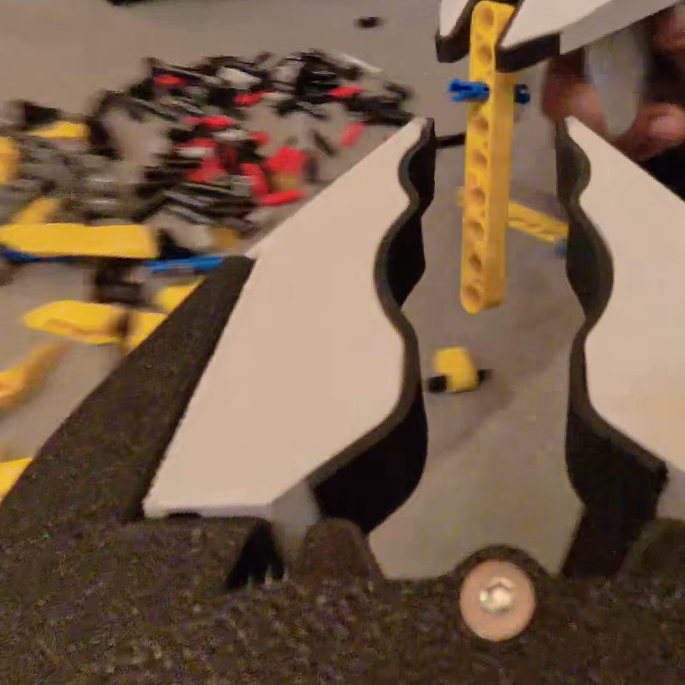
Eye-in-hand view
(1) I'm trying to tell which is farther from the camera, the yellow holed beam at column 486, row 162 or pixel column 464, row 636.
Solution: yellow holed beam at column 486, row 162
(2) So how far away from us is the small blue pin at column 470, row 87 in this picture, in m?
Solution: 0.131
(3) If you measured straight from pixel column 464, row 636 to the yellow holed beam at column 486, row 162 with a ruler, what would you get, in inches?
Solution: 4.1
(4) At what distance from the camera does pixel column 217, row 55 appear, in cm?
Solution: 31.0
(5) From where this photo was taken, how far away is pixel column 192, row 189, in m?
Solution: 0.253
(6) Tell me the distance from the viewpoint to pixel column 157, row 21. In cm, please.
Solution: 31.5
